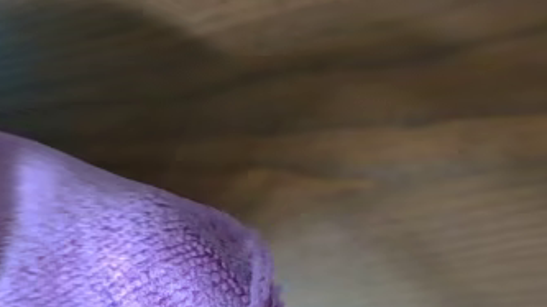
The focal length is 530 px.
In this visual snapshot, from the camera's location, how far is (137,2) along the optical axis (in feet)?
0.85

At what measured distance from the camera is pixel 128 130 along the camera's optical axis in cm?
25.0

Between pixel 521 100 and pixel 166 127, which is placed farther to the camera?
pixel 166 127

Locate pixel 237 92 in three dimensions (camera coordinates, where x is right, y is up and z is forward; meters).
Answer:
(-0.016, 0.026, 0.236)

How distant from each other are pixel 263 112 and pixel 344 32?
4.7 cm

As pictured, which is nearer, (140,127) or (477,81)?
(477,81)

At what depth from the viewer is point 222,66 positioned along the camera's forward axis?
0.24m

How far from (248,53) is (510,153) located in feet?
0.37

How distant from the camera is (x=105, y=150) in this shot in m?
0.25

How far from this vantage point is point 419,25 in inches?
8.53

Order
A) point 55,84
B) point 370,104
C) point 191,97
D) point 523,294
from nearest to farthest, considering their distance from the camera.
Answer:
point 523,294 → point 370,104 → point 191,97 → point 55,84

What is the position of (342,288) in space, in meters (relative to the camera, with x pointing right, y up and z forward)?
(0.027, -0.054, 0.211)

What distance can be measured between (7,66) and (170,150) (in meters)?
0.11

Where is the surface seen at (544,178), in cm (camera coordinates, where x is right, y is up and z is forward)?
(9.7, -0.9, 19.6)

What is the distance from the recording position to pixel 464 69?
0.686 feet

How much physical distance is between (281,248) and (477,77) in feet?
0.33

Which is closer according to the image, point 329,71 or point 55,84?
point 329,71

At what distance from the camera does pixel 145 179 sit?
244 millimetres

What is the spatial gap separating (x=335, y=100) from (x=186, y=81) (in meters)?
0.07

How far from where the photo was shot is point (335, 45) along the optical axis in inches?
8.88

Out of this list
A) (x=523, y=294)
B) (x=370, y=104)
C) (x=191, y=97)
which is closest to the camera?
(x=523, y=294)

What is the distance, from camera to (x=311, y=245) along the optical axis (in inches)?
8.54

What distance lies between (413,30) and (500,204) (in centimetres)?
7.5
